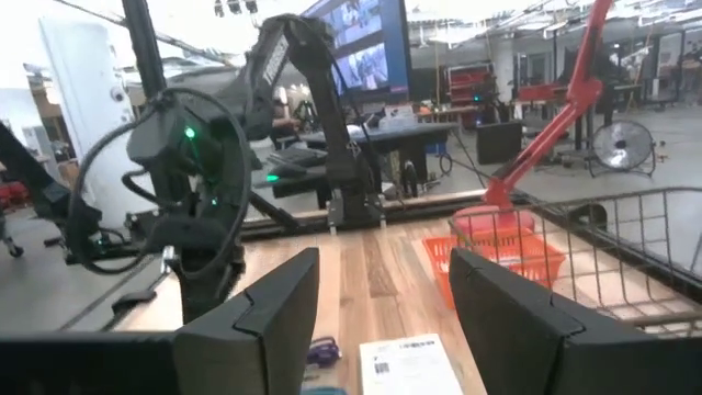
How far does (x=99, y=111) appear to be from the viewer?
131.04 inches

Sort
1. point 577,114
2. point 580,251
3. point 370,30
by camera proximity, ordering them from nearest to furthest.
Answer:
1. point 580,251
2. point 577,114
3. point 370,30

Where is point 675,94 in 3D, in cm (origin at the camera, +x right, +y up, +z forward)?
(356.0, 116.6, 390.6)

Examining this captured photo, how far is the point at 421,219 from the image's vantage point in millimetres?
762

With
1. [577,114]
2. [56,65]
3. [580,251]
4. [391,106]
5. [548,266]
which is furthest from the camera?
[56,65]

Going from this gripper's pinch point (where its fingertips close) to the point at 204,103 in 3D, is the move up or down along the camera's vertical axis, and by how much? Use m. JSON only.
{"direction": "up", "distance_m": 0.120}

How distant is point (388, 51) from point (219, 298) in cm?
101.5

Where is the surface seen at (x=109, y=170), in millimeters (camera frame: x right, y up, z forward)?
(-2299, 281, 3336)

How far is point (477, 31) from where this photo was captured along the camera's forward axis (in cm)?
404.0

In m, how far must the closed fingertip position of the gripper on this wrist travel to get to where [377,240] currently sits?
0.58

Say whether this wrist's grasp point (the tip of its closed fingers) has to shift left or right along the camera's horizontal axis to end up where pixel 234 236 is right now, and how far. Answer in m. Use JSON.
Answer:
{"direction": "left", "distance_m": 0.128}

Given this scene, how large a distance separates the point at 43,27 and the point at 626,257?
14.086 ft

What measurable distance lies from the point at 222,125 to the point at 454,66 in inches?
167.30

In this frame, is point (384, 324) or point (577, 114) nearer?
point (384, 324)

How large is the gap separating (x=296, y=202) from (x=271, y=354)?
3.542ft

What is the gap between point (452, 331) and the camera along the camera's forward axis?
396 mm

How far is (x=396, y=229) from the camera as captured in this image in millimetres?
722

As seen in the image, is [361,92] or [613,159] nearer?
[361,92]

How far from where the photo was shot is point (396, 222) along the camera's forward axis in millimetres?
766

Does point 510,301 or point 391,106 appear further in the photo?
point 391,106

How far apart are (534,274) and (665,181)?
12.594 ft

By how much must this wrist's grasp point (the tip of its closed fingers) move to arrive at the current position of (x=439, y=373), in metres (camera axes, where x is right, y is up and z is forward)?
(0.066, -0.134, 0.204)

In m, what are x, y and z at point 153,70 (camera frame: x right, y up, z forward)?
(-0.384, 0.249, 0.681)

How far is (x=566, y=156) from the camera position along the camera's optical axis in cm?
420.3

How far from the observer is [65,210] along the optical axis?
72.2 centimetres

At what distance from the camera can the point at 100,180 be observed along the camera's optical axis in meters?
3.35

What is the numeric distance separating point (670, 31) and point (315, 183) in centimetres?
468.3
